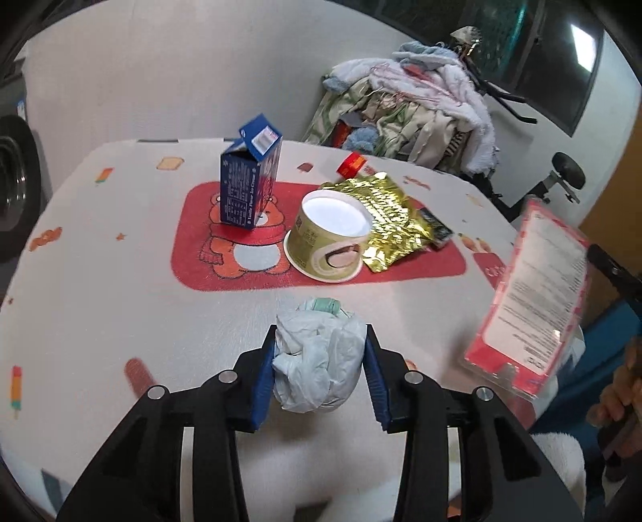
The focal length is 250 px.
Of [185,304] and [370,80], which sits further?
[370,80]

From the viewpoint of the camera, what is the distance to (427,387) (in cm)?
6.7

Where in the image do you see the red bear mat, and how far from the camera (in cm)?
(193, 257), 21.4 cm

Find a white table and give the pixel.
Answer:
(100, 281)

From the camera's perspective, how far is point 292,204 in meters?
0.30

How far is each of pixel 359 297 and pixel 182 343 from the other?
0.535 feet

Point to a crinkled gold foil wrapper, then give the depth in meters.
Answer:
(385, 221), 0.282 meters

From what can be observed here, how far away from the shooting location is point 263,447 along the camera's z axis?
130mm

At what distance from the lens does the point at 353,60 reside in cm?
83.8

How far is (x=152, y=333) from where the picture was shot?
0.16 meters

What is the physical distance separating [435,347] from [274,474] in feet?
0.60

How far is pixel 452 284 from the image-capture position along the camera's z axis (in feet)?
0.93

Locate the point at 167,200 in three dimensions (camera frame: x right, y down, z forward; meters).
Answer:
(-0.187, -0.082, 0.256)

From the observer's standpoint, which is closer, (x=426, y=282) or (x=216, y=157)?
(x=426, y=282)

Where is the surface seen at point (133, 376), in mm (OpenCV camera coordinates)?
(-137, 80, 131)

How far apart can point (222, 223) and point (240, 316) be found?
4.55 inches

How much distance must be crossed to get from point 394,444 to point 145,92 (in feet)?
3.78

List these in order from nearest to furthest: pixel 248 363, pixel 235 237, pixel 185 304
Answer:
1. pixel 248 363
2. pixel 185 304
3. pixel 235 237

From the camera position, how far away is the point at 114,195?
234 millimetres

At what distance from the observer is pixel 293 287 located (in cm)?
22.3
